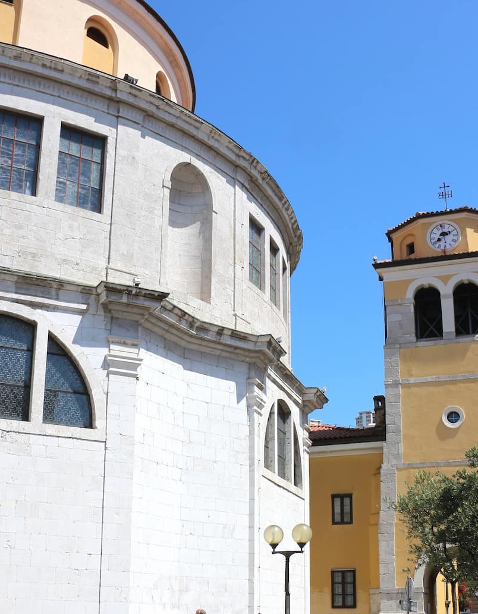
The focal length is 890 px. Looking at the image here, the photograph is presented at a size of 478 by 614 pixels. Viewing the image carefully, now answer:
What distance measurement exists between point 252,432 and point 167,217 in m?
5.42

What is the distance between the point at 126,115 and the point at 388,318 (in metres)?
19.1

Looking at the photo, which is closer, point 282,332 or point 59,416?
point 59,416

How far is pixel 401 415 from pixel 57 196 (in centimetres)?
1999

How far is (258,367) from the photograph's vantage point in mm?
21677

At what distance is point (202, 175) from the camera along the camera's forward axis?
71.5 ft

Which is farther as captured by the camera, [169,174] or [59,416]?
[169,174]

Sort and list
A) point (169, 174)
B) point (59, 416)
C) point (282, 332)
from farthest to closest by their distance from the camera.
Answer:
1. point (282, 332)
2. point (169, 174)
3. point (59, 416)

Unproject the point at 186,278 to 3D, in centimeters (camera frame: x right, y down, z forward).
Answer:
(-127, -69, 2153)

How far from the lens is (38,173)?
18521 mm

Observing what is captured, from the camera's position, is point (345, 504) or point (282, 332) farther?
point (345, 504)

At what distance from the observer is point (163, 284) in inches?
776

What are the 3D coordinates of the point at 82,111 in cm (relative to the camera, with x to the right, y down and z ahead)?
(-344, -431, 1944)

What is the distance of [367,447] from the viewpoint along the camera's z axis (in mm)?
35825

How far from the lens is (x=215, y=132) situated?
21.9 metres

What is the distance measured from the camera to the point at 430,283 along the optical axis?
119ft

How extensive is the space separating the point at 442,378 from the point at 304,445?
10103 millimetres

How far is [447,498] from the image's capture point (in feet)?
48.9

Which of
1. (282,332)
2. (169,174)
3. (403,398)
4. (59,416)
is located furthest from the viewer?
(403,398)

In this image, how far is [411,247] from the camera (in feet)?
125

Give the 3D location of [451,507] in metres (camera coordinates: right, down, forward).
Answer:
(3.51, 3.32, 14.82)

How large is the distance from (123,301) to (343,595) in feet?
69.4

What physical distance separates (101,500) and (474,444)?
1957 cm
